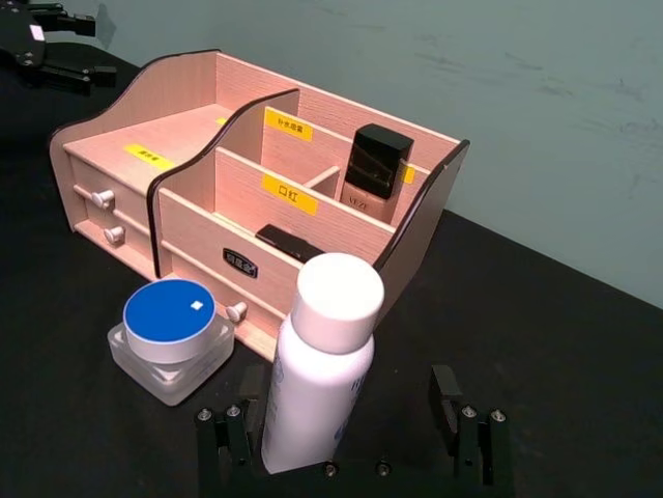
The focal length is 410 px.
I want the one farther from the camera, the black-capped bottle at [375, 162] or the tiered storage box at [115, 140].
The tiered storage box.
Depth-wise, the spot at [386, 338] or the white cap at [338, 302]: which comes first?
The white cap at [338, 302].
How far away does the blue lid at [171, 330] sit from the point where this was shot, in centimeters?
23.7cm.
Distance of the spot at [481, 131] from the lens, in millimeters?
470mm.
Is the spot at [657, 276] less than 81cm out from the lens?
Yes.
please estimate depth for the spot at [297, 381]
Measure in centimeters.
16.9cm.
